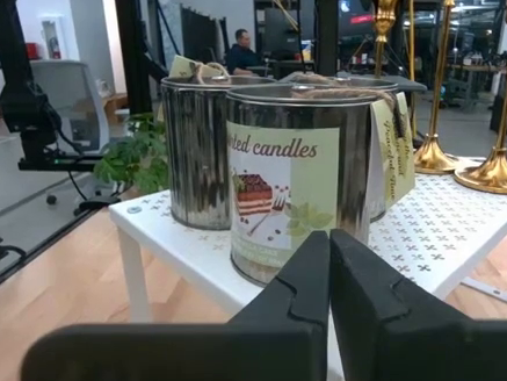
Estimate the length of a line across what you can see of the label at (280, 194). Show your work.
Actual size ≈ 5.0 cm
Endpoints: (231, 194), (337, 194)
Size in the image = 337 − 231 = 106 px
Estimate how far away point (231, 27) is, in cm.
552.8
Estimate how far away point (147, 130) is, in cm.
66.9
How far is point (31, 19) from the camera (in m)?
4.15
